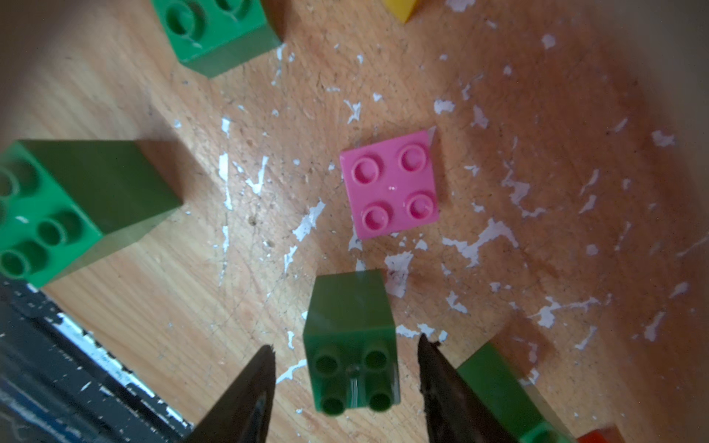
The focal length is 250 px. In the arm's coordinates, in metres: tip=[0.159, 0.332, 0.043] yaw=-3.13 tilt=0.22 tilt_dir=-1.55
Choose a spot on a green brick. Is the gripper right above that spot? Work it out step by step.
Green brick: at (348, 306)
Going straight down, the gripper lands at: (349, 359)
Offset right in the picture ≈ -0.001 m
Offset up in the picture ≈ 0.020 m
Picture right, in the arm's axes = (cos(yaw), sin(yaw)) = (cos(-3.13), sin(-3.13)) = (-1.000, -0.012)
Picture up, in the arm's axes = (-sin(yaw), cos(yaw)) = (0.012, -1.000)
Move = offset right × picture right + offset up × picture up = -0.001 × (-1.000, -0.012) + 0.020 × (0.012, -1.000) = (0.001, -0.020) m
New position = tip + move = (0.159, 0.332) + (0.001, -0.020) = (0.160, 0.312) m
Length of the move = √(0.001² + (-0.020)²) = 0.02002 m
Lined up (within 0.02 m)? 0.02002 ≥ 0.02, so no
